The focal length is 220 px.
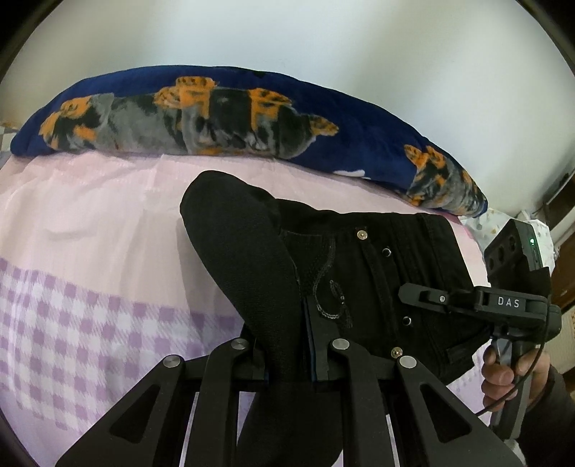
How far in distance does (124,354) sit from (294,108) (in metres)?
0.313

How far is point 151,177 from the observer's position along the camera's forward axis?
0.684 feet

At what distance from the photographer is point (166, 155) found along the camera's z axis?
229mm

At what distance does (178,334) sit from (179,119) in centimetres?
22.7

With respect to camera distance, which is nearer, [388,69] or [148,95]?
[148,95]

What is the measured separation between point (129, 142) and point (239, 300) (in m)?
0.248

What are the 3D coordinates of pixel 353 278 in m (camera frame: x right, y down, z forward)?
(0.054, 0.028, 0.172)

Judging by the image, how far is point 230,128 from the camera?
233 mm

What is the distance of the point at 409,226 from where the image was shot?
190mm

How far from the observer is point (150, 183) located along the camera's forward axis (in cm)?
20.5

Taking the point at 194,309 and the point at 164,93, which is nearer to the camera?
the point at 194,309

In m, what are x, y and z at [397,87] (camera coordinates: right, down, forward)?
(0.215, -0.305, 0.312)

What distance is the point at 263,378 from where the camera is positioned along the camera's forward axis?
2.67 inches

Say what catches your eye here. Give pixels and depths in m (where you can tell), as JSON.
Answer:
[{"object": "long navy pillow", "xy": [223, 119], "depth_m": 0.221}, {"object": "bed sheet", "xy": [90, 252]}]

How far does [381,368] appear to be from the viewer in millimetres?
67

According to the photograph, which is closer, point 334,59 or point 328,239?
point 328,239

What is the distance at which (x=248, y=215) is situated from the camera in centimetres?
13.0

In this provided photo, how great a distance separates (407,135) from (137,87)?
0.407 meters
